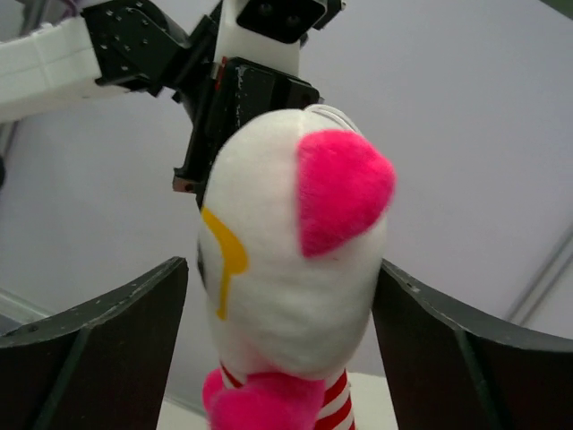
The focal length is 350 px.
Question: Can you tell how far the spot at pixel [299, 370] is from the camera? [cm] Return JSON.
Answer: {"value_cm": 12.2}

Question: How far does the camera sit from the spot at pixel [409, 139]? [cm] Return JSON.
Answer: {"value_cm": 62.7}

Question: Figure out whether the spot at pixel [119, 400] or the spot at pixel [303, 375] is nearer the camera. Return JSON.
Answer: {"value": "spot at pixel [119, 400]"}

